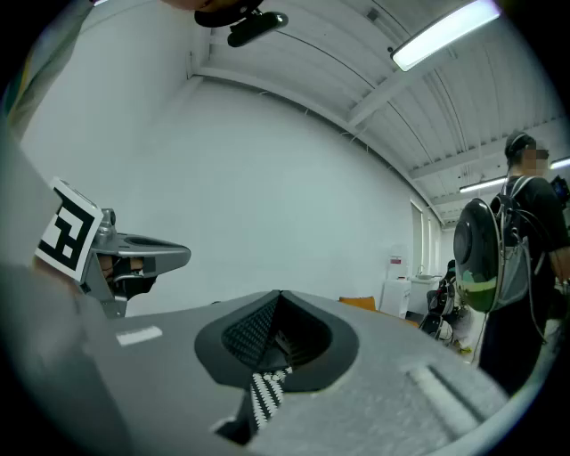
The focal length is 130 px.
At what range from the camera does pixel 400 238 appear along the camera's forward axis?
1.670m

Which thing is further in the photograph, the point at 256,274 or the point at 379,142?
the point at 379,142

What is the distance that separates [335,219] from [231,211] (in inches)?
36.42

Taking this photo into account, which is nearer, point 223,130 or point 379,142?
point 223,130

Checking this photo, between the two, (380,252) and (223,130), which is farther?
(380,252)

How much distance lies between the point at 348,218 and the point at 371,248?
49.2 cm

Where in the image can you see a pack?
(484, 258)

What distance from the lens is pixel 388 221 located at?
62.70 inches

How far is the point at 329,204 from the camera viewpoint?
123.7cm

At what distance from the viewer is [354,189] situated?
1.399 metres

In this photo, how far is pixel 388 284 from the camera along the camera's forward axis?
4.318 ft

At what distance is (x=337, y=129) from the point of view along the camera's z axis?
148.0 cm

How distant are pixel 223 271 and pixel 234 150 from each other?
3.019ft

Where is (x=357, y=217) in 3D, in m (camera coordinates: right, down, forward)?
(0.804, -0.087, 1.359)

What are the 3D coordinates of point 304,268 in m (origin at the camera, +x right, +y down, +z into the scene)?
(0.164, 0.346, 1.051)

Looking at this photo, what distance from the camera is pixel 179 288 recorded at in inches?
27.77

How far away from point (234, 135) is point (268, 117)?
1.452ft

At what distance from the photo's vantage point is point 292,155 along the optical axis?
45.73 inches
